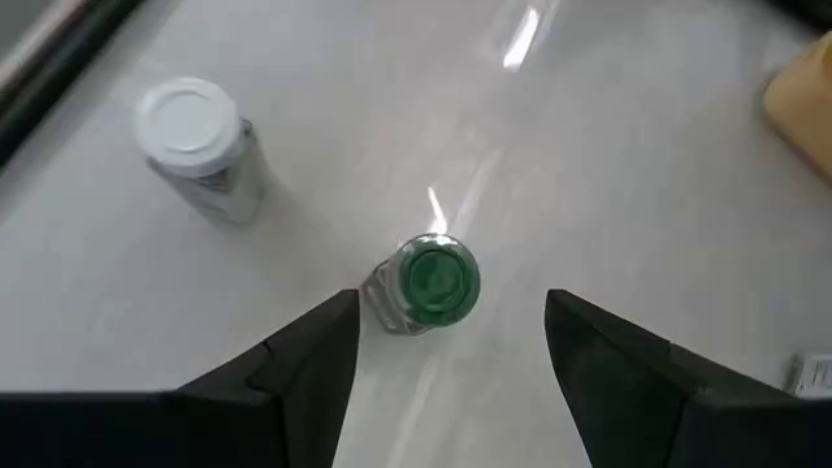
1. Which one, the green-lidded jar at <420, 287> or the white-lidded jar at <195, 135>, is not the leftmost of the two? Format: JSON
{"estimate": "the green-lidded jar"}
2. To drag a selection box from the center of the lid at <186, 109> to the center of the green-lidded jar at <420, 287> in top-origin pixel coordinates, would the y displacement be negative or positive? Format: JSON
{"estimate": "positive"}
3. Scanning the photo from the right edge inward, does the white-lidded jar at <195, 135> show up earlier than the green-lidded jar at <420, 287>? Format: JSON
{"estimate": "no"}
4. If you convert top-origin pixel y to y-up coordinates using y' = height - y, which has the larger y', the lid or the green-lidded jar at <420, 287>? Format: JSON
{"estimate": "the lid"}
